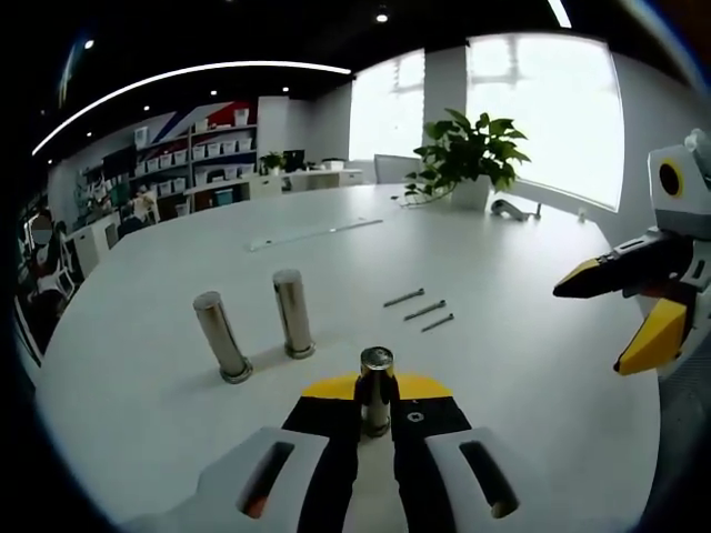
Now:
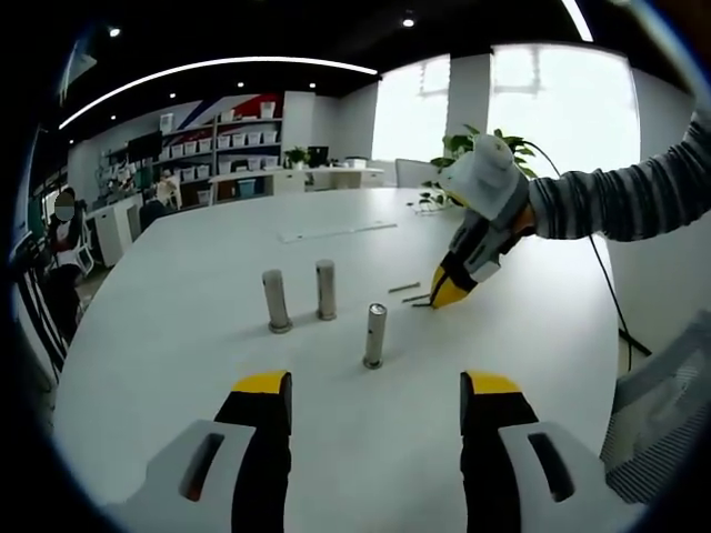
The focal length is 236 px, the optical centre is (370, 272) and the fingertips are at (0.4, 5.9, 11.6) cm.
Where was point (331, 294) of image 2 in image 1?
[300, 320]
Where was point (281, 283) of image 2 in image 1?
[222, 312]
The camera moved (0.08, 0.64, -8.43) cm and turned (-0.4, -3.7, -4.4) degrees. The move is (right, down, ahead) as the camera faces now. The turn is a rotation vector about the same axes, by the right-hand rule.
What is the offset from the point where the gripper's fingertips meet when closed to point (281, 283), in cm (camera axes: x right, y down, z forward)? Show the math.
Same point in image 1: (222, 312)
Lens distortion: too large to triangulate
Depth ≈ 21.6 cm
Right of the camera ≈ -8.5 cm
Down from the camera ≈ 1.1 cm
Offset = (right, down, depth) − fingertips = (-8.5, 1.1, 21.6) − (0.4, 5.9, 11.6) = (-8.9, -4.8, 10.0) cm
Would closing now pinch that exact spot? no
